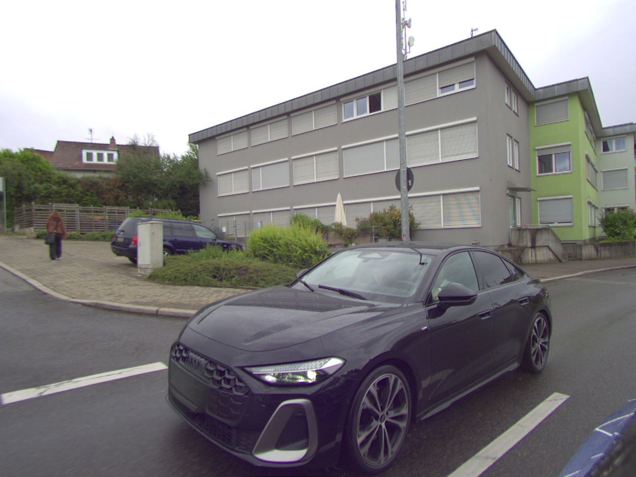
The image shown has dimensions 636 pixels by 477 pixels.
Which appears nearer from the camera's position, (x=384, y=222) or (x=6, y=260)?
(x=6, y=260)

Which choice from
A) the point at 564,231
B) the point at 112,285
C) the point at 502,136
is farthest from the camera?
the point at 564,231

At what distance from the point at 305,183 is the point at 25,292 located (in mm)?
19067

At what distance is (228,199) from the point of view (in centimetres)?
3030

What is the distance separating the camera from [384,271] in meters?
4.70

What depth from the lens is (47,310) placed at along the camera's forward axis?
21.5ft

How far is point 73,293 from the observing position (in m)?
7.76

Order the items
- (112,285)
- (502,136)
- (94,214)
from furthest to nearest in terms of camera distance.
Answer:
1. (94,214)
2. (502,136)
3. (112,285)

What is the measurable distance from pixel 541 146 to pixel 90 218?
2952 centimetres

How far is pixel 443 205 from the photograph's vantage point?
66.7 ft

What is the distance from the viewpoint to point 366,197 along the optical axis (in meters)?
22.8

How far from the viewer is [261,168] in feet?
92.2

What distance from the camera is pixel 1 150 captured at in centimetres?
2450

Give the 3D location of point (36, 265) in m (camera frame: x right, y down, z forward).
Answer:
(-8.37, 0.78, 11.19)

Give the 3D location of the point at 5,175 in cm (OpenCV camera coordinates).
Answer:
(-2012, -389, 2408)

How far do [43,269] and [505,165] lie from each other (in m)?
20.7

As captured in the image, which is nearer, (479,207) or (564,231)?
(479,207)

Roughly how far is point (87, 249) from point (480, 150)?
18191 mm

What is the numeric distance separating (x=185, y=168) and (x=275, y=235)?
73.8ft

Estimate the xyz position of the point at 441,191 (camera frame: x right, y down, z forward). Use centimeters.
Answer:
(614, -228, 2023)

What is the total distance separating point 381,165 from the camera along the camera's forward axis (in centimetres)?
2234

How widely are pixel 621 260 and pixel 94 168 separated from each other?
4189 cm
